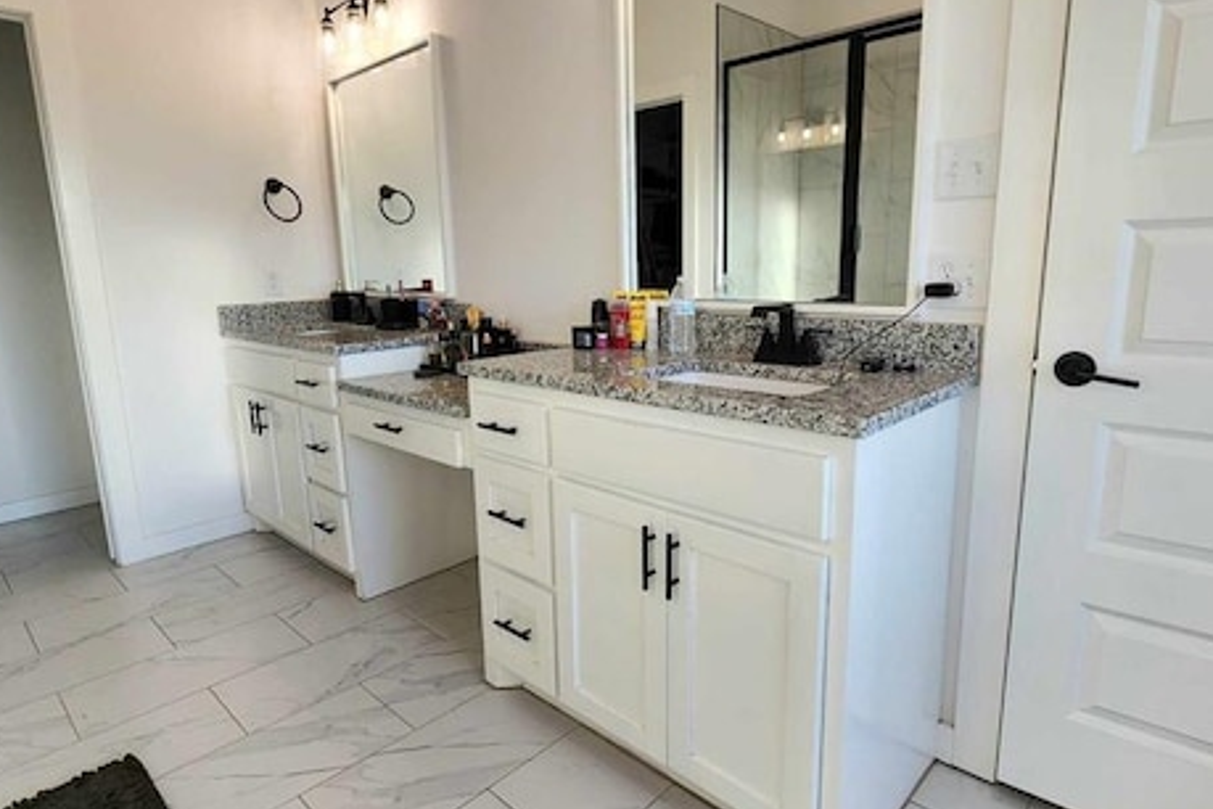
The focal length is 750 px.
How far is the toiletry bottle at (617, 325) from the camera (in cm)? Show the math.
Edges: (618, 295), (619, 349)
True size ≈ 15.2 cm
Size in pixels = √((619 − 618)² + (349 − 295)²) = 54 px
Depth = focal length × true size / size in pixels = 750 × 15.2 / 54 = 211.1 cm
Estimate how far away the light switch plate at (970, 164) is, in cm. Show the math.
Edges: (966, 137), (966, 200)
True size ≈ 12.8 cm
Size in pixels = 200 − 137 = 63 px
Depth = focal length × true size / size in pixels = 750 × 12.8 / 63 = 152.4 cm
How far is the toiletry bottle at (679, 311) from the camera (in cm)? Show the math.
Edges: (679, 276), (679, 357)
True size ≈ 21.9 cm
Size in pixels = 357 − 276 = 81 px
Depth = focal length × true size / size in pixels = 750 × 21.9 / 81 = 202.8 cm
